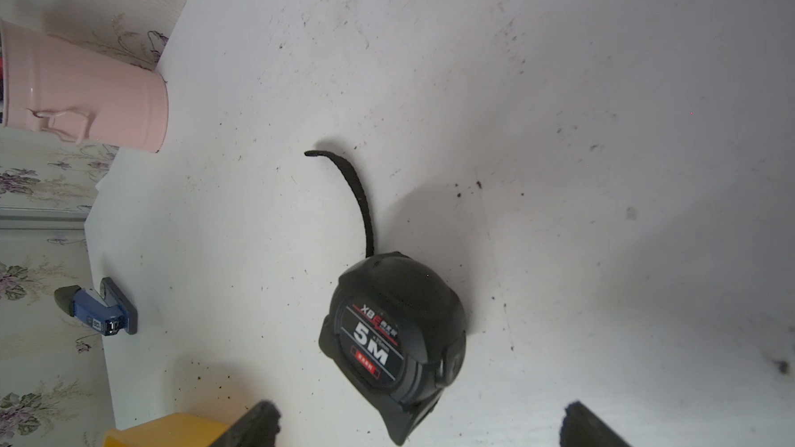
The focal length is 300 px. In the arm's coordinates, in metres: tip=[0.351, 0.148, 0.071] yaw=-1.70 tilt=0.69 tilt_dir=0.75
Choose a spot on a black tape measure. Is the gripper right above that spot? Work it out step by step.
Black tape measure: pixel (394, 330)
Spot straight below the gripper: (485, 351)
Offset right in the picture ≈ -0.026 m
Offset up in the picture ≈ 0.016 m
Picture right, in the arm's axes = (cos(yaw), sin(yaw)) = (cos(-1.70), sin(-1.70)) = (-0.129, -0.992)
Picture up, in the arm's axes = (-sin(yaw), cos(yaw)) = (0.992, -0.129)
Move = offset right × picture right + offset up × picture up = -0.026 × (-0.129, -0.992) + 0.016 × (0.992, -0.129) = (0.019, 0.024) m
New position = tip + move = (0.351, 0.148) + (0.019, 0.024) = (0.370, 0.172) m
Length of the move = √(0.019² + 0.024²) = 0.031 m
Lined up (within 0.02 m)? 0.031 ≥ 0.02, so no
